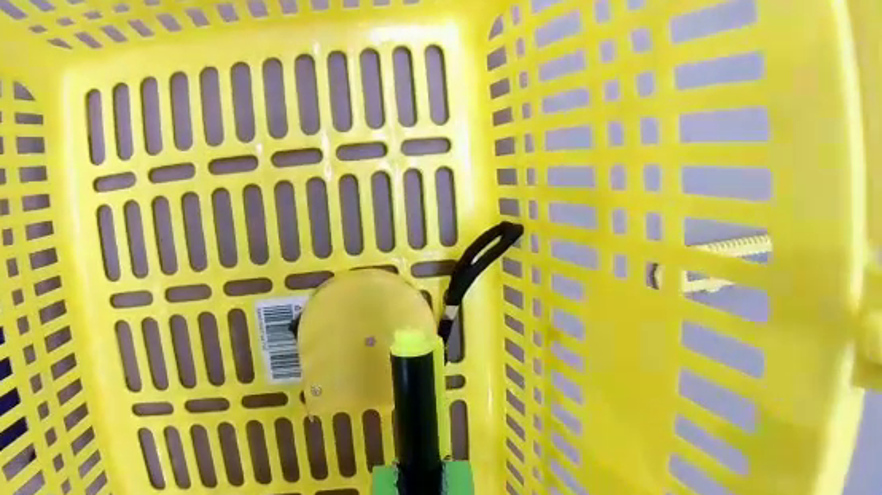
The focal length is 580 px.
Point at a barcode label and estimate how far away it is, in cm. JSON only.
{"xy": [277, 314], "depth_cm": 25.1}
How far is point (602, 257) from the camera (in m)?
0.160
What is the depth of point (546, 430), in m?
0.217
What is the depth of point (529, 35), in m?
0.179
